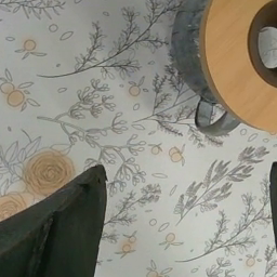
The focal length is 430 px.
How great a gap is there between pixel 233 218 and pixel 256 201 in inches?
1.13

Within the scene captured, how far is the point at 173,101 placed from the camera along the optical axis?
1.213ft

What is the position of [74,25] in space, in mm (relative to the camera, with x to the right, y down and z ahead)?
(-50, -90, 342)

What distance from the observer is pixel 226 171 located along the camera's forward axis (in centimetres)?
39.0

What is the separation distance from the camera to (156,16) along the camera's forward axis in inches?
14.05

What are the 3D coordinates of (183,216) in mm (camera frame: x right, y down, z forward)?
(41, 71, 385)

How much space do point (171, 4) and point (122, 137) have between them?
0.121m

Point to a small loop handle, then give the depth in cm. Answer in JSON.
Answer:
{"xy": [213, 116], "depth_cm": 38.1}

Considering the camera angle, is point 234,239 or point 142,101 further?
point 234,239

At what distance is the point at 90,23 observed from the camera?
1.131 feet

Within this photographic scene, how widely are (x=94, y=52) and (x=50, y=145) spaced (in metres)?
0.083

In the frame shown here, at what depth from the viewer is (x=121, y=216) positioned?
37.1 cm

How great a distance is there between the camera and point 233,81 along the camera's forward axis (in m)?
0.264

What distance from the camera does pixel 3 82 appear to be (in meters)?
0.335

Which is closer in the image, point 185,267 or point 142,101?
point 142,101

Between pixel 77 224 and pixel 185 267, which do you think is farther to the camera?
pixel 185 267

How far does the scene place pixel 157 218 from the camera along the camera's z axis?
14.93 inches

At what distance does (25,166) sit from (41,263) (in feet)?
0.880
